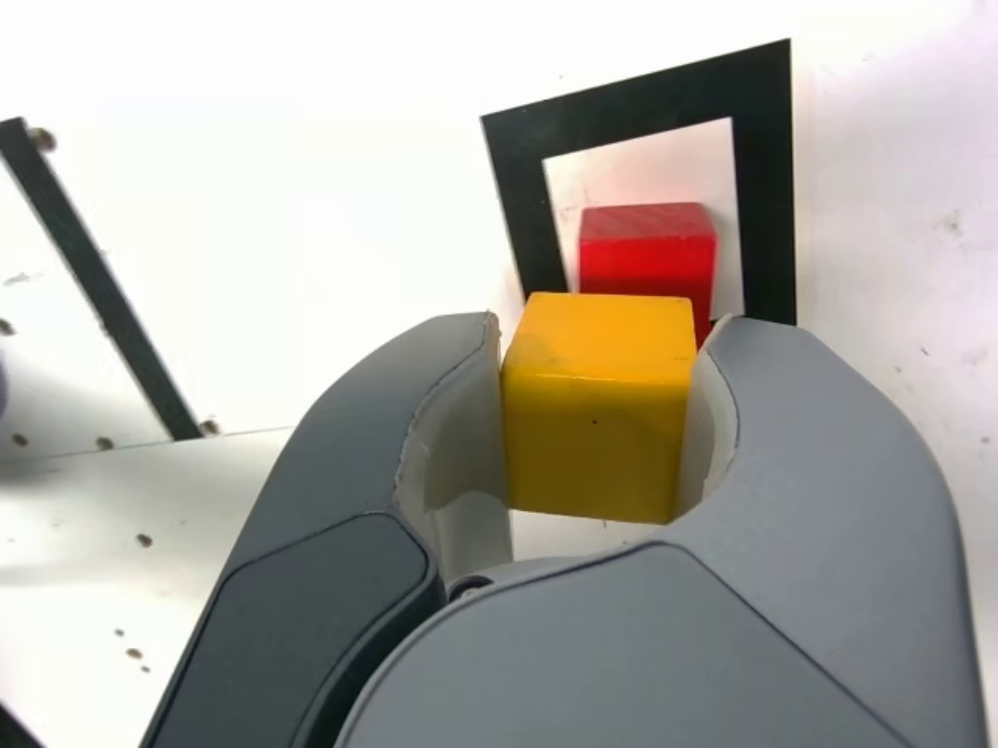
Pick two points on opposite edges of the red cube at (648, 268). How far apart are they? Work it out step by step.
True size ≈ 3.9 cm
Edges: (579, 261), (713, 275)
Size in pixels = √((713 - 579)² + (275 - 261)²) = 135 px
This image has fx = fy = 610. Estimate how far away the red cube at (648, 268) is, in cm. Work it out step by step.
Depth = focal length · true size / size in pixels = 610 · 3.9 / 135 = 17.6 cm
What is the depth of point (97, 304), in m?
0.266
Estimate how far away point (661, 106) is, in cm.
19.5
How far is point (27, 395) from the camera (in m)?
0.300
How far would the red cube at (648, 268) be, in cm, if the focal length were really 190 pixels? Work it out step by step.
Depth = focal length · true size / size in pixels = 190 · 3.9 / 135 = 5.5 cm
